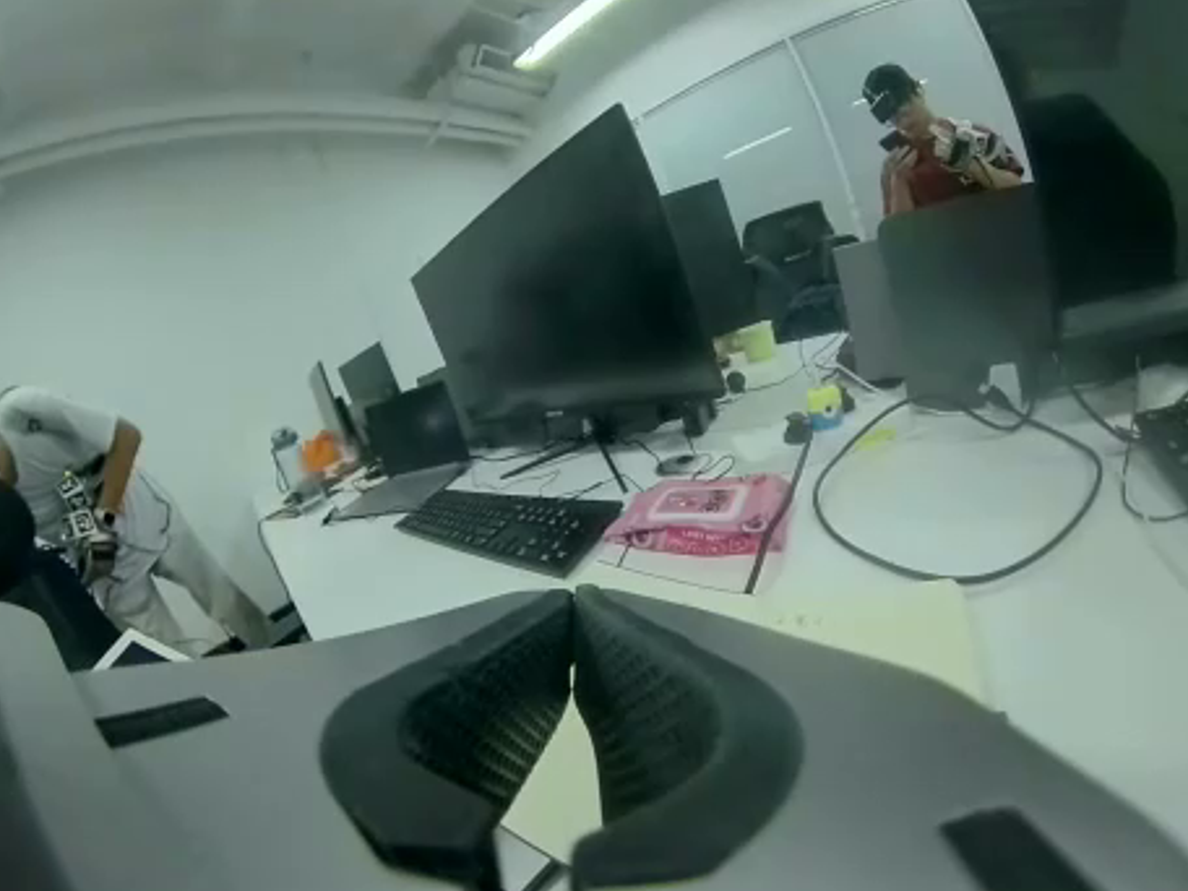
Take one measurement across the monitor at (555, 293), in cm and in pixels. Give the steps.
Physical size: about 38.7 cm
Endpoints: (515, 183), (602, 421)
Size in the image = sqrt((602 - 515)^2 + (421 - 183)^2) = 253 px
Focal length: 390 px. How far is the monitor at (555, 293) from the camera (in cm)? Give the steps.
Depth = focal length * physical size / size in the image = 390 * 38.7 / 253 = 59.7 cm
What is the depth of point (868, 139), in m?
2.016
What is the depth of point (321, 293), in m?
2.493
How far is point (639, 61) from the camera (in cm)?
278.5
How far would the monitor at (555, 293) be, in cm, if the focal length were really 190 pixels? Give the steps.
Depth = focal length * physical size / size in the image = 190 * 38.7 / 253 = 29.1 cm
